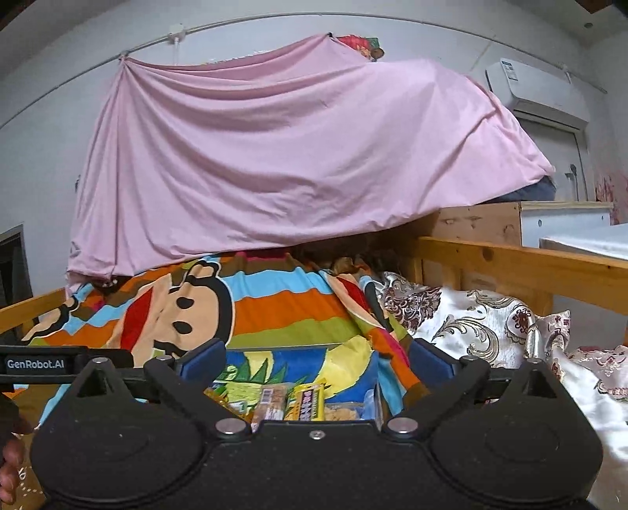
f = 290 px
depth margin the spot at (x=153, y=283) over the spot at (x=552, y=356) = 47.4 cm
distance from the spot at (x=164, y=194) to the spot at (x=471, y=416) = 101.6 cm
camera depth of the spot at (x=523, y=246) = 37.1 cm
distance camera to the spot at (x=164, y=194) = 86.3 cm
deeper of the spot at (x=510, y=128) and the spot at (x=471, y=416) = The spot at (x=510, y=128)
the spot at (x=455, y=179) distance to camera = 65.0 cm
the spot at (x=523, y=246) / the spot at (x=510, y=128) distance = 47.9 cm
